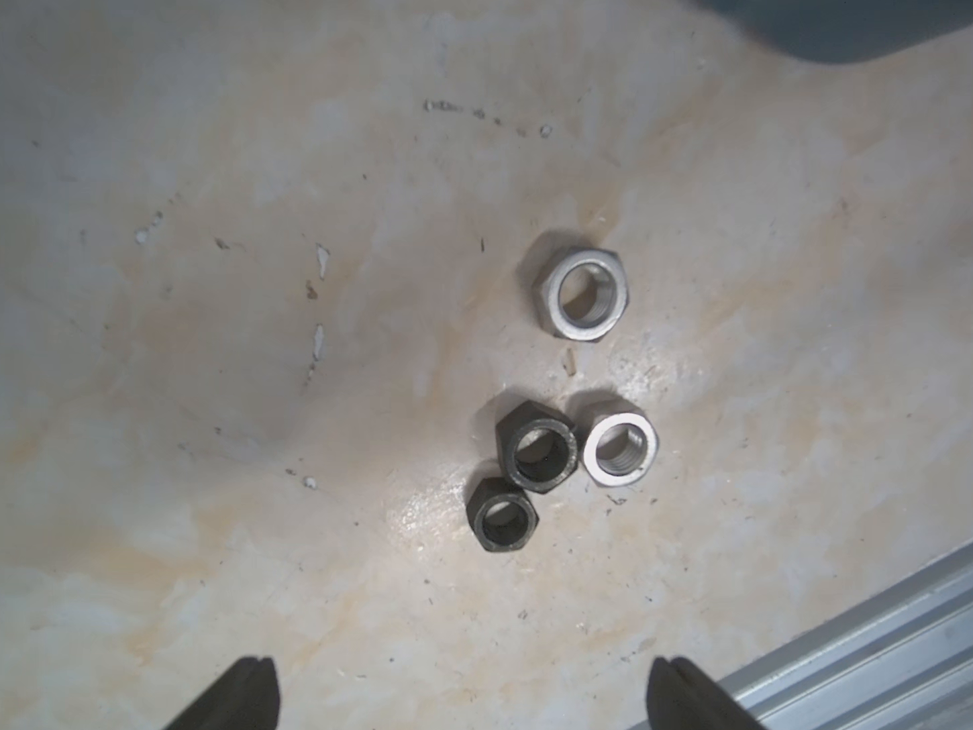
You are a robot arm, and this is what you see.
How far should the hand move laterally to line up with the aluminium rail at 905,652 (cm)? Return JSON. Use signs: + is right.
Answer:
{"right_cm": 19.4}
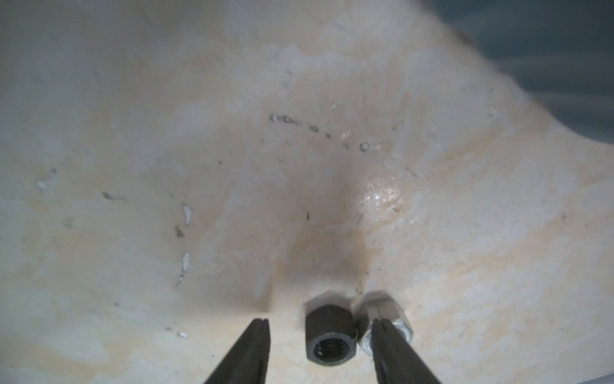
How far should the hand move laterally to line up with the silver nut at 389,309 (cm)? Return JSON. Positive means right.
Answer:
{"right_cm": 3.5}
